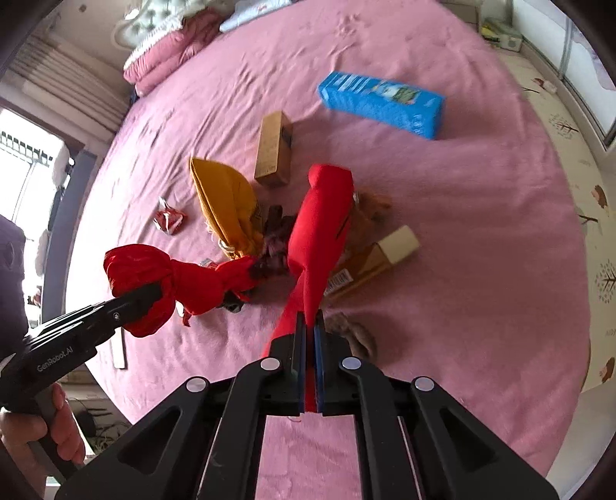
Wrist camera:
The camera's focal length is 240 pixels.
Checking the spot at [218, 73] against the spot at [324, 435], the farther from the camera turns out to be the spot at [218, 73].
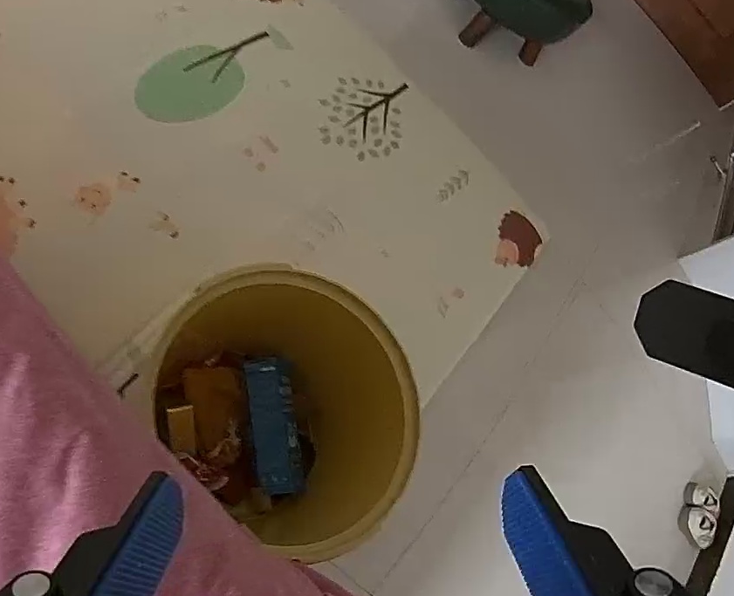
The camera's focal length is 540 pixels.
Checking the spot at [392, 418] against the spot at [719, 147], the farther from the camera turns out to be the spot at [719, 147].
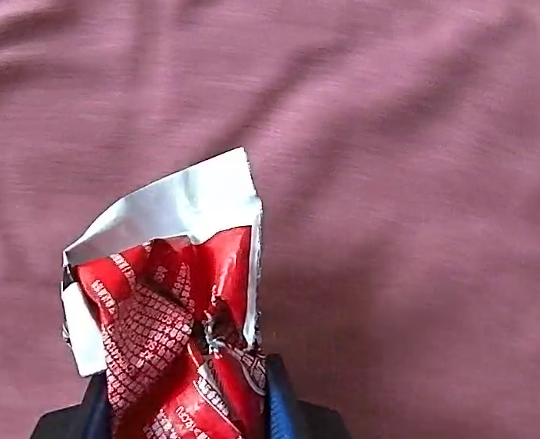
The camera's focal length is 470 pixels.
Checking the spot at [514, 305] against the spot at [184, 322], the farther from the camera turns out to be the spot at [514, 305].
